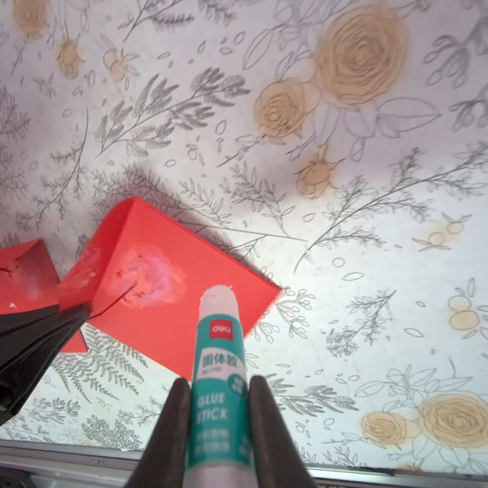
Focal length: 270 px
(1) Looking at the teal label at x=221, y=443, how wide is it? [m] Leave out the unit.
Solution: 0.017
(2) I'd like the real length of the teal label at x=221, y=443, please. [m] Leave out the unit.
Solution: 0.047
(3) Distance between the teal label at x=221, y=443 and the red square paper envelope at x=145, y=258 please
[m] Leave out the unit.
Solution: 0.145
